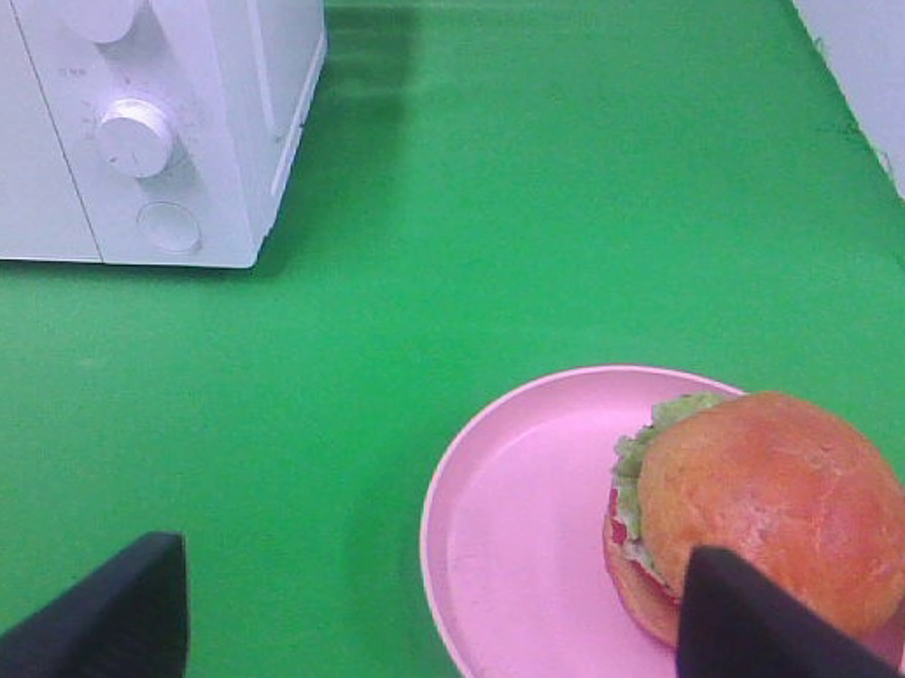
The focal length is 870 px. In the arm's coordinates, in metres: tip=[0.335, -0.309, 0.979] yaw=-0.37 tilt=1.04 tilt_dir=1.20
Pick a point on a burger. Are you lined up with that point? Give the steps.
Burger: at (767, 508)
Going straight down, the gripper lands: below the image
Error right in the image ≈ 0.120 m
Error up in the image ≈ 0.105 m
Image right, in the arm's axes = (cos(yaw), sin(yaw)) = (cos(-0.37), sin(-0.37)) = (0.932, -0.362)
Image up, in the arm's axes = (-sin(yaw), cos(yaw)) = (0.362, 0.932)
Move = error right * image right + error up * image up = 0.120 * (0.932, -0.362) + 0.105 * (0.362, 0.932) = (0.150, 0.054) m
Target = tip + move = (0.335, -0.309) + (0.150, 0.054) = (0.485, -0.255) m
Length of the move = sqrt(0.150^2 + 0.054^2) = 0.159 m
Lined up (within 0.02 m)? 0.159 >= 0.02, so no
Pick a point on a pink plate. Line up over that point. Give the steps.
Pink plate: at (522, 563)
Going straight down, the gripper lands: below the image
Error right in the image ≈ 0.044 m
Error up in the image ≈ 0.127 m
Image right, in the arm's axes = (cos(yaw), sin(yaw)) = (cos(-0.37), sin(-0.37)) = (0.932, -0.362)
Image up, in the arm's axes = (-sin(yaw), cos(yaw)) = (0.362, 0.932)
Move = error right * image right + error up * image up = 0.044 * (0.932, -0.362) + 0.127 * (0.362, 0.932) = (0.087, 0.102) m
Target = tip + move = (0.335, -0.309) + (0.087, 0.102) = (0.422, -0.207) m
Length of the move = sqrt(0.087^2 + 0.102^2) = 0.134 m
Lined up before moving (within 0.02 m)? 0.134 >= 0.02, so no
